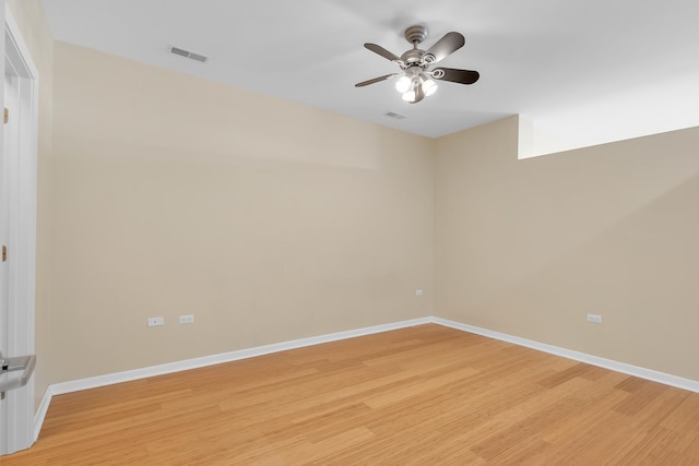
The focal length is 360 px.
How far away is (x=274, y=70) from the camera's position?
11.3 feet

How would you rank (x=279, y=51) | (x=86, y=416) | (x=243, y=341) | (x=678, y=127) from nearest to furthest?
(x=86, y=416), (x=279, y=51), (x=243, y=341), (x=678, y=127)

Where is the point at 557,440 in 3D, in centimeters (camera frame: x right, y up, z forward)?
(138, -138, 238)

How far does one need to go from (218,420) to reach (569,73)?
167 inches

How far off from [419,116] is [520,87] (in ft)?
4.18

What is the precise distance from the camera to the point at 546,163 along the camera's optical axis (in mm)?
4262

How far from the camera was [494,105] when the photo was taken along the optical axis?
13.8 ft

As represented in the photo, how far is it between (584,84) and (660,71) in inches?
22.8

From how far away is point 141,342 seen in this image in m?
3.29

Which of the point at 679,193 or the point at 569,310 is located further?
the point at 569,310

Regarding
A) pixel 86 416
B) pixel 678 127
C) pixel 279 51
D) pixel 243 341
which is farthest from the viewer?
pixel 678 127

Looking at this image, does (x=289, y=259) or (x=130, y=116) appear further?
(x=289, y=259)

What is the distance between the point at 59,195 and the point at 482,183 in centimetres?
471

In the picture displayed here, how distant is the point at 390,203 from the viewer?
16.9ft

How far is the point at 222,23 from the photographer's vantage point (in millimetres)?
2738

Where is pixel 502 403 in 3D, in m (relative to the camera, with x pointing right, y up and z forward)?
(1.23, -1.37, 2.87)

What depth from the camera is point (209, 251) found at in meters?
3.64

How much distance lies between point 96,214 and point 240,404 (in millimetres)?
2045

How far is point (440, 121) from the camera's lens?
15.8ft

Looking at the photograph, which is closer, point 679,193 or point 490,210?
point 679,193

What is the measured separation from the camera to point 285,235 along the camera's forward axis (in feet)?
13.6

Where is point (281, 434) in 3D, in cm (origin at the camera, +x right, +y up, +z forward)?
(-46, -136, 240)

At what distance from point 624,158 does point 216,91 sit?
13.9 ft
